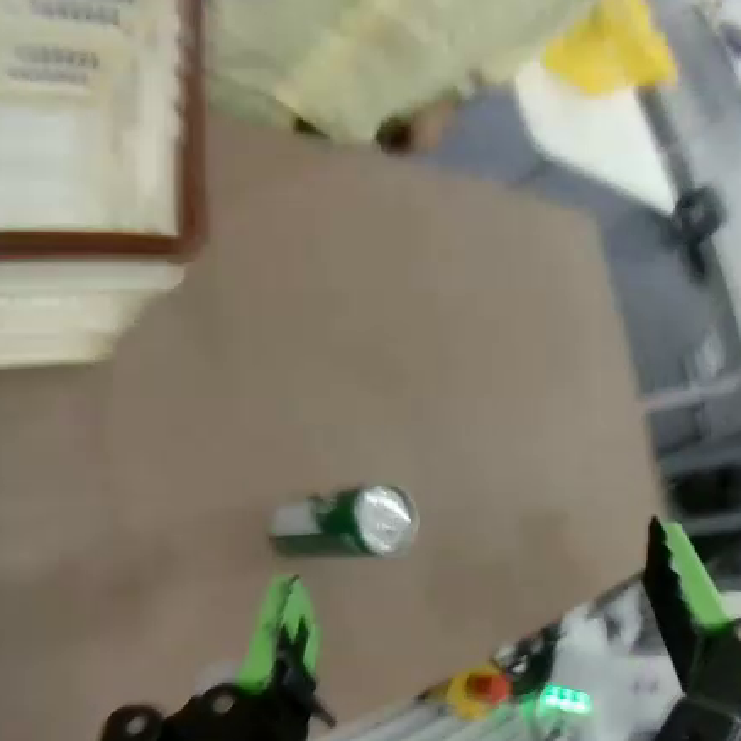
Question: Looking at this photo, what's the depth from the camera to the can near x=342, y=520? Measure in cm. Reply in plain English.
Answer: The depth of the can near x=342, y=520 is 40.8 cm.

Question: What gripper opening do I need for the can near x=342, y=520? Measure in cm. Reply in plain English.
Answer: Side to side, the width of the can near x=342, y=520 is about 4.8 cm.

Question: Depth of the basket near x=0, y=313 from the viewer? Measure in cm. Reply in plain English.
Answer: In this image, the depth of the basket near x=0, y=313 is roughly 27.2 cm.

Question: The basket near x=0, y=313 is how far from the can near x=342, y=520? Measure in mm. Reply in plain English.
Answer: The direct distance between the can near x=342, y=520 and the basket near x=0, y=313 works out to 256 mm.

